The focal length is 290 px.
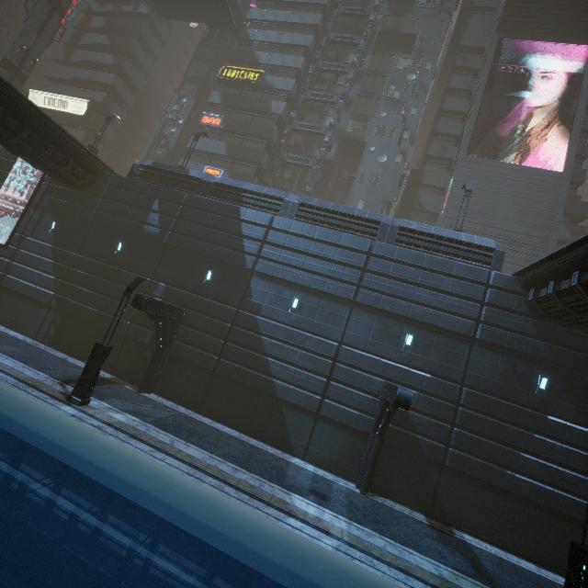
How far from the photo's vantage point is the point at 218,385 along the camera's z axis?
1594 centimetres

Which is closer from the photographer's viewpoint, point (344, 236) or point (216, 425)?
point (216, 425)

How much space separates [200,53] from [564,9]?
38790 mm

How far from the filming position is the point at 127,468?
8.84 metres

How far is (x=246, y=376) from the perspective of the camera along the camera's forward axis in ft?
51.1

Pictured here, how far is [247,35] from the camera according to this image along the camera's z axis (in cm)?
3409

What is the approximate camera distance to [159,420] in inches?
516

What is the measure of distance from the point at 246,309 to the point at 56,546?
40.4 feet

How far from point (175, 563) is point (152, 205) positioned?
1847 cm

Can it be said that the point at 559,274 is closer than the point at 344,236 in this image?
Yes

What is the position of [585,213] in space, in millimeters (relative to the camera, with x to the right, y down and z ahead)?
(27797, -7661, 28016)

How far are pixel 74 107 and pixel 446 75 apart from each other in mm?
49078

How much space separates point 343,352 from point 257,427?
5858mm

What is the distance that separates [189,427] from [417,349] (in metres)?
11.5

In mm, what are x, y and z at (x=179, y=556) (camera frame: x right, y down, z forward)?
(-2491, 5712, 6402)

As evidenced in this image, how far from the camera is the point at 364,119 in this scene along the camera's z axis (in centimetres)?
3250

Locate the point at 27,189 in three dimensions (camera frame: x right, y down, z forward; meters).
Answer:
(-19.46, -7.60, 21.44)

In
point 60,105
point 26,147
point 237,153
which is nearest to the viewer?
point 26,147

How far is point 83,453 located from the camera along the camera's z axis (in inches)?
346

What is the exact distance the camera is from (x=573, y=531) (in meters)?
12.2

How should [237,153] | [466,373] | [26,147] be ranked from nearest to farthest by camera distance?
[466,373] < [26,147] < [237,153]

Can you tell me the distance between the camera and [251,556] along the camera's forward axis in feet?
23.4

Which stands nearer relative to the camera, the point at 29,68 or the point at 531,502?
the point at 531,502
